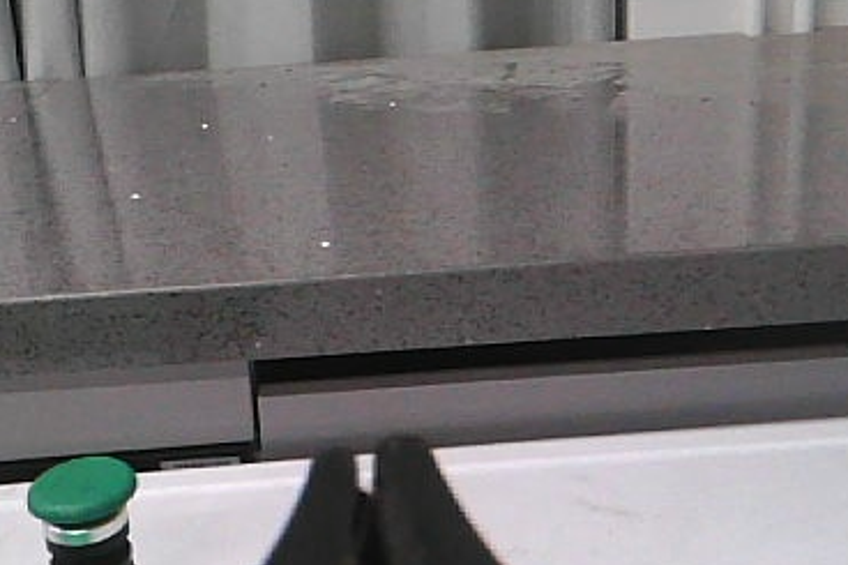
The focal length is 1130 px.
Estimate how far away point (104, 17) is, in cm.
110.3
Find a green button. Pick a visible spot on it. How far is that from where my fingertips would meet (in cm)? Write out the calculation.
Where the fingertips would meet: at (388, 531), depth ≈ 11.7 cm
Green button: at (81, 490), depth ≈ 40.1 cm
Ahead = object depth − fingertip depth = 40.1 − 11.7 = 28.4 cm
Right of the fingertips ≈ -10.1 cm
Down from the fingertips ≈ 6.3 cm
Distance = √(ahead² + right² + down²) = √(28.4² + (-10.1)² + 6.3²) = 30.8 cm
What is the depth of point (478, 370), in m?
0.563
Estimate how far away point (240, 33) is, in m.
1.146
